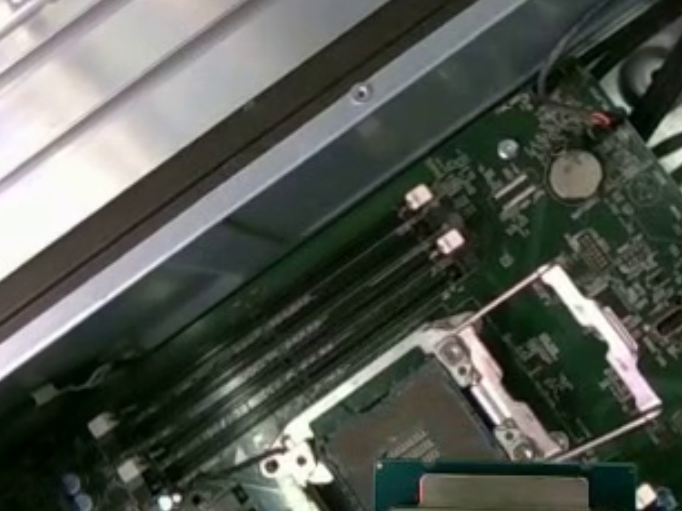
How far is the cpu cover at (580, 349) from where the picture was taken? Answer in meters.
I'd estimate 0.333 m.
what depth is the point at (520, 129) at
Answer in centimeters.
Estimated at 34.1 cm.
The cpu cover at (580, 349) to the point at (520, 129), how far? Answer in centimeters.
That's roughly 8.8 cm.
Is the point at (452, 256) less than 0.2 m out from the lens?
nope
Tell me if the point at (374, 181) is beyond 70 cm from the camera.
nope
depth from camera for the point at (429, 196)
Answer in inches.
12.9 in.
